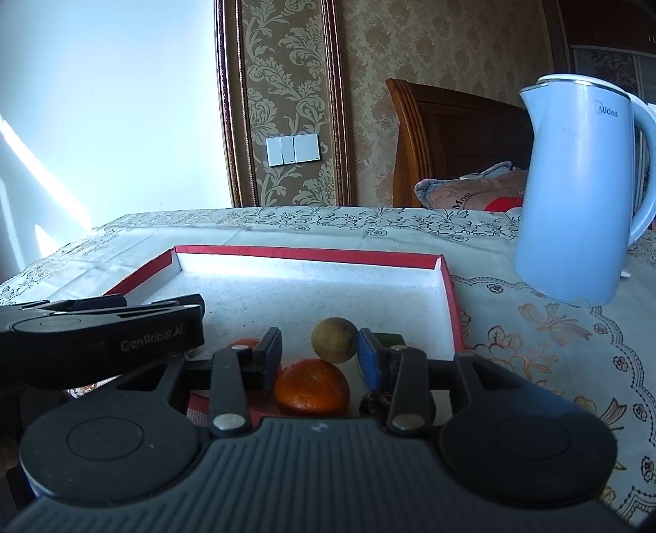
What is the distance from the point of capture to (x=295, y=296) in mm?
296

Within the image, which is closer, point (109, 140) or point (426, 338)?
point (426, 338)

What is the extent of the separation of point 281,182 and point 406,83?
2.158 ft

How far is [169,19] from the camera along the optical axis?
644 mm

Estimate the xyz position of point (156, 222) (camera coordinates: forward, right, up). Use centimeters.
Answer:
(63.3, -37.6, 8.7)

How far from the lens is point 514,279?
0.962 feet

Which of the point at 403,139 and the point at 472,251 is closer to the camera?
the point at 472,251

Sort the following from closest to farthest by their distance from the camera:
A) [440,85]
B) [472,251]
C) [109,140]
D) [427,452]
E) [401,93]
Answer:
[427,452], [472,251], [109,140], [401,93], [440,85]

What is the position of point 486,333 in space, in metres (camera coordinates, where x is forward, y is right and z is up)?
(0.222, 0.139, -0.061)

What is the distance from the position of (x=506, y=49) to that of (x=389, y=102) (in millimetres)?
1154

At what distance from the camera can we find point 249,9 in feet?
2.293

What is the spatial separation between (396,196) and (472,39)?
1.057 metres

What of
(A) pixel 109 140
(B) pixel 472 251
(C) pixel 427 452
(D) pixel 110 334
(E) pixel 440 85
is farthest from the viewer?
(E) pixel 440 85

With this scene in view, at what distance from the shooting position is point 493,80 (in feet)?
4.321

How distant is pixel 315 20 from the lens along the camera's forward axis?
31.55 inches

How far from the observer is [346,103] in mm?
971

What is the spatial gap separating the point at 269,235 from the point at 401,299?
0.249m

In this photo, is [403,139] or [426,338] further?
[403,139]

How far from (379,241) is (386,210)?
15.2cm

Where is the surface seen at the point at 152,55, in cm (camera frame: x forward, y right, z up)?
(68.0, -51.3, 62.6)

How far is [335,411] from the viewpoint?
14.9 centimetres

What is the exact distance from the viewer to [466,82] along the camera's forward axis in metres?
1.236

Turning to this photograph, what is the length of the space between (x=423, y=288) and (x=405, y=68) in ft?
3.835
